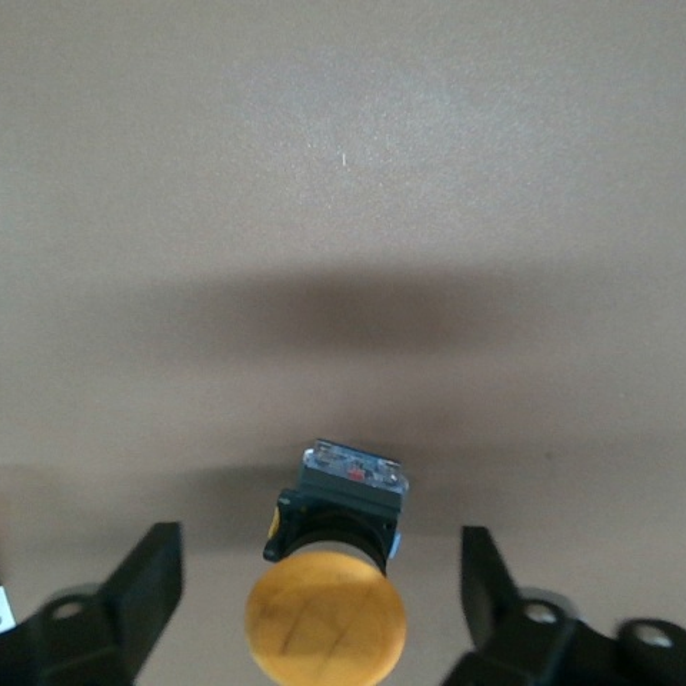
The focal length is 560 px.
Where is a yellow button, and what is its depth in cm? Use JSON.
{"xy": [325, 622], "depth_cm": 12.9}
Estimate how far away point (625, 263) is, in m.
0.184
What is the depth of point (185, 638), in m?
0.222
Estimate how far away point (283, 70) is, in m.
0.176
